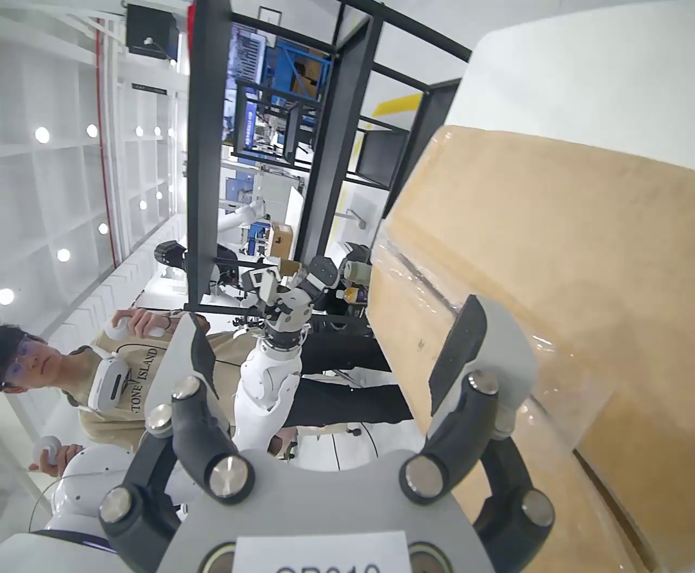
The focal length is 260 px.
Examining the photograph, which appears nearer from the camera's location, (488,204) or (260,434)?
(488,204)

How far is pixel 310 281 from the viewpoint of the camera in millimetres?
435

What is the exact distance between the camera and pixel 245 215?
4.521 ft

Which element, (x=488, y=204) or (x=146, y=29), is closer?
(x=488, y=204)

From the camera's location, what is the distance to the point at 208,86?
556 millimetres

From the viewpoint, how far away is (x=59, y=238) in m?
3.518

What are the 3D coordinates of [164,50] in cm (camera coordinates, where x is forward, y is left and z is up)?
(270.1, 197.2, 257.7)

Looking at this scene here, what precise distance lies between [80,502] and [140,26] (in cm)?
419.5

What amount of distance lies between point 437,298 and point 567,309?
0.104m

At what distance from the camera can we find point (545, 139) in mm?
154

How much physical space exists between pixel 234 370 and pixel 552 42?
933mm

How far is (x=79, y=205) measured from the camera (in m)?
3.760

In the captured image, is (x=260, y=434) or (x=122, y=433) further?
(x=122, y=433)

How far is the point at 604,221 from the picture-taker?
0.123 m

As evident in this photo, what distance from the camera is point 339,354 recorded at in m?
0.925

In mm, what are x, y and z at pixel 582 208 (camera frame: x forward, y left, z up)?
(134, -129, 39)

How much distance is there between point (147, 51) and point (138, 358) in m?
3.739

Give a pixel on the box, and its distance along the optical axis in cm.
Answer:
[544,244], 15.2 cm
